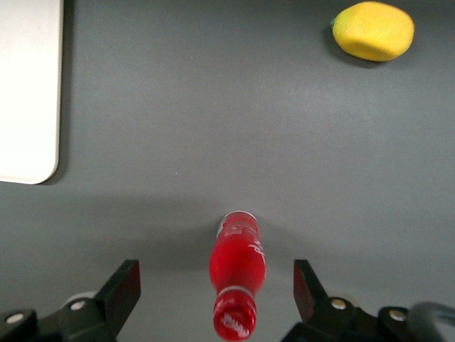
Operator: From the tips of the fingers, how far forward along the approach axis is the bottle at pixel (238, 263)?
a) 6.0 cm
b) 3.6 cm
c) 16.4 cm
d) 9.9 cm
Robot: a
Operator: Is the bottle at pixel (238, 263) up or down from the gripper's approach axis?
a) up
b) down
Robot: b
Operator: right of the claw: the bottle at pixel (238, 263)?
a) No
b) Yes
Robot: b
